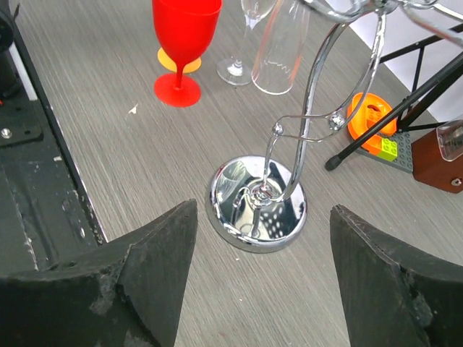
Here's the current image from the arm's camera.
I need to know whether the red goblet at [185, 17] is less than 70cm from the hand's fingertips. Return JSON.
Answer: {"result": true}
